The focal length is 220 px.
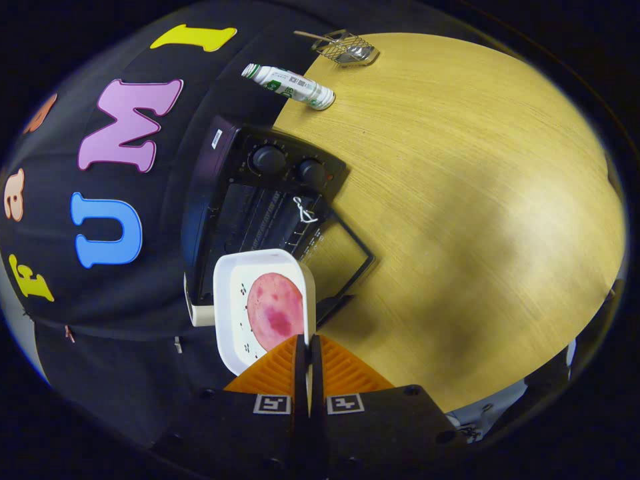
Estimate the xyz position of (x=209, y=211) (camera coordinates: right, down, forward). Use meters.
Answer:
(-0.138, -0.043, 0.246)

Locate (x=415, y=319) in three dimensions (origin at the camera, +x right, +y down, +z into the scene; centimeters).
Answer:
(12.4, 11.6, 24.7)

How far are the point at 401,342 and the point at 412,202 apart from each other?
216 millimetres

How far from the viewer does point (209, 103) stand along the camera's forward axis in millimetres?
478

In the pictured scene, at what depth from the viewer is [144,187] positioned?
0.522 m

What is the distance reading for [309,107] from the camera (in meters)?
0.419

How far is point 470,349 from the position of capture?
0.604 feet

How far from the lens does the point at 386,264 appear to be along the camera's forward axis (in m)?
0.286

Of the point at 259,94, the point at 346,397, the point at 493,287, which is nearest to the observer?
the point at 346,397

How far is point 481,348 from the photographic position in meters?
0.174

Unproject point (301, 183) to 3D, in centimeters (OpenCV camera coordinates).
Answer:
(-2.5, -8.9, 28.9)

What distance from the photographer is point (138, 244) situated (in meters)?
0.605

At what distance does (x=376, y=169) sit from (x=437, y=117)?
0.440ft

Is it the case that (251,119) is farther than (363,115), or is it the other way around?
(251,119)

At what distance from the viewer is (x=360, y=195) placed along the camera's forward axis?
1.063 ft

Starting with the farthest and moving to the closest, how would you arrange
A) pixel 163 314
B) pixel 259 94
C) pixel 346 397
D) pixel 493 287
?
1. pixel 163 314
2. pixel 259 94
3. pixel 493 287
4. pixel 346 397

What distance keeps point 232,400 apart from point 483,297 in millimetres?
252

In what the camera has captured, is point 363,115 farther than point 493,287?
Yes

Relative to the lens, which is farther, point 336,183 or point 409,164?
point 336,183

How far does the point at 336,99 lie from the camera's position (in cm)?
35.7

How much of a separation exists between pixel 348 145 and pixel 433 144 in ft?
0.498

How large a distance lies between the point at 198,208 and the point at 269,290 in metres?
0.197

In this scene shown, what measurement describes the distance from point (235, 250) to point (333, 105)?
0.440 metres
